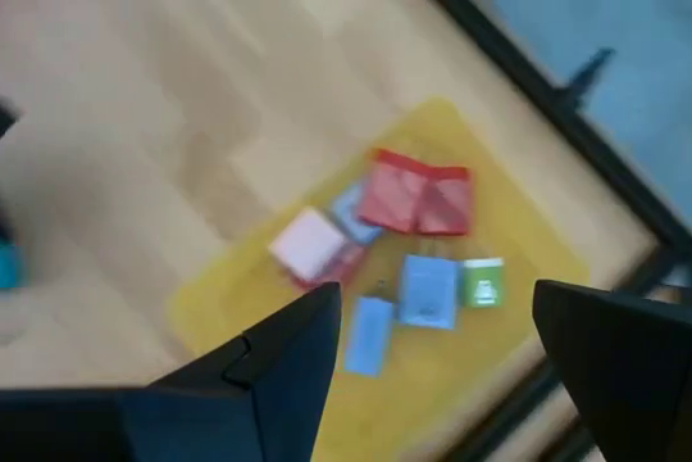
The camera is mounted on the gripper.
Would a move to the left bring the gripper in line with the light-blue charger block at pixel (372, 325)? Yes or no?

yes

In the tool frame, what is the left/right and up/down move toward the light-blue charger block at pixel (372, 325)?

left 34 mm and down 123 mm

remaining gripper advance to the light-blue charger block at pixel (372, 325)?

174 mm

